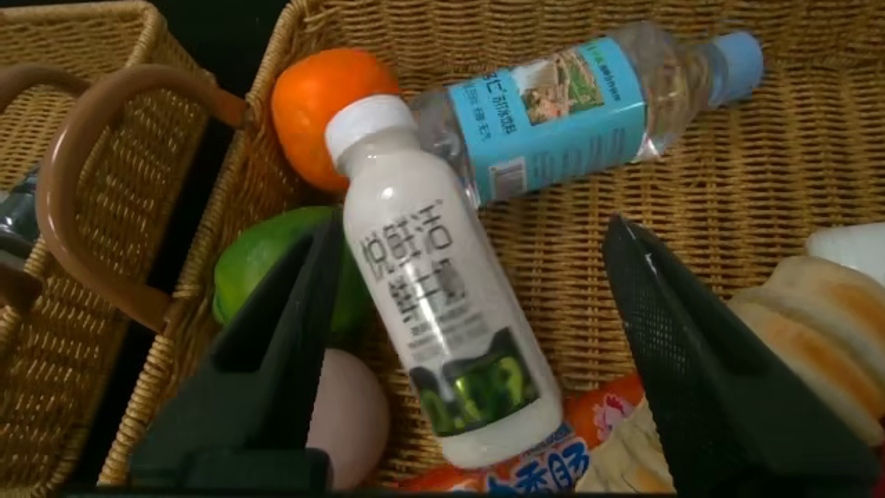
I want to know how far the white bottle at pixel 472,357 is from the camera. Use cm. About 17.0 cm.
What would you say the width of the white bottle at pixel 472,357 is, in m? About 0.053 m.
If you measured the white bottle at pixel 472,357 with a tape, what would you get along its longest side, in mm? About 156 mm.
